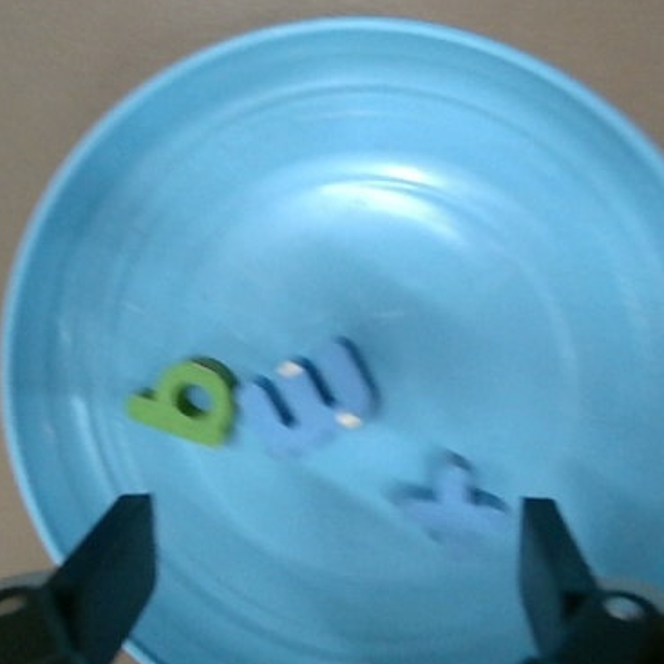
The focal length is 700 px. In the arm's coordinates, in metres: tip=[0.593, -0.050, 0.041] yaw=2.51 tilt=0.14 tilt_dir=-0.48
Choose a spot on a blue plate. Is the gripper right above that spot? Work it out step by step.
Blue plate: at (556, 218)
Where the gripper would land: (367, 471)
Gap right in the picture ≈ 0.053 m
Gap up in the picture ≈ 0.075 m
Picture right, in the arm's axes = (cos(yaw), sin(yaw)) = (cos(2.51), sin(2.51)) = (-0.807, 0.590)
Picture up, in the arm's axes = (-sin(yaw), cos(yaw)) = (-0.590, -0.807)
Move = gap right · picture right + gap up · picture up = 0.053 · (-0.807, 0.590) + 0.075 · (-0.590, -0.807) = (-0.087, -0.029) m
Target = tip + move = (0.593, -0.050) + (-0.087, -0.029) = (0.506, -0.079) m
Length of the move = √((-0.087)² + (-0.029)²) = 0.092 m
Lined up (within 0.02 m)? 0.092 ≥ 0.02, so no
